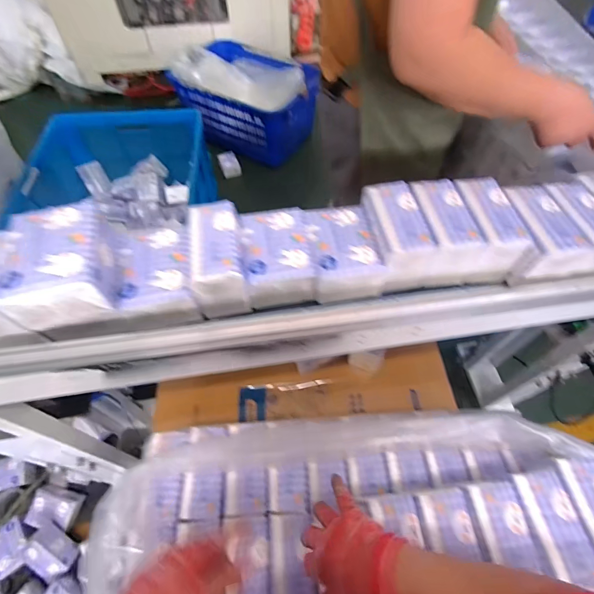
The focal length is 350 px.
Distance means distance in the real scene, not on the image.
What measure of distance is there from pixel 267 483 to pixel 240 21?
2.279 meters

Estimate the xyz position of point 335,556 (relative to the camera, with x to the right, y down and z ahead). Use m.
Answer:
(0.038, 0.252, 0.355)

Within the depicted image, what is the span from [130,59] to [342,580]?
2.464 meters

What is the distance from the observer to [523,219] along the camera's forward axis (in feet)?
1.457

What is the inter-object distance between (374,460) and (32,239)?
53.0cm

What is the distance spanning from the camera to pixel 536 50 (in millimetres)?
731

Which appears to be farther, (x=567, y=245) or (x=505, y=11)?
(x=505, y=11)

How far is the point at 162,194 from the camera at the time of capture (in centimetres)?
139.1

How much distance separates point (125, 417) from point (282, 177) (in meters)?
1.509

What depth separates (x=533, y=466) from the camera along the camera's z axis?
0.537 meters

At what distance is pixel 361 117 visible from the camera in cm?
63.8

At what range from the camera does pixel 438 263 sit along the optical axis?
1.481 ft

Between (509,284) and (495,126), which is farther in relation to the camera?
(495,126)

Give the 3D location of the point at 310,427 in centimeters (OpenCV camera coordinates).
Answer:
(2.2, 20.4, 56.2)

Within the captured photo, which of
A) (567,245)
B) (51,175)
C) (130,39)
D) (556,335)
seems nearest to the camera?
(567,245)

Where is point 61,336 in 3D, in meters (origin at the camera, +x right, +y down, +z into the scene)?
(-0.281, 0.046, 0.434)

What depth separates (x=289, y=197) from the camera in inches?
84.66

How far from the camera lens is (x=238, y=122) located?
175.5cm

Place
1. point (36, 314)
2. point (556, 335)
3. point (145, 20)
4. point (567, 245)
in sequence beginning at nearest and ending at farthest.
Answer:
point (36, 314)
point (567, 245)
point (556, 335)
point (145, 20)

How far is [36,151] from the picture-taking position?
1309mm

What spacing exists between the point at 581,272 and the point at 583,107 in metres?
0.261

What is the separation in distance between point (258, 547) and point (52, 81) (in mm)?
2741

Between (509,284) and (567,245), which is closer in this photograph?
(567,245)
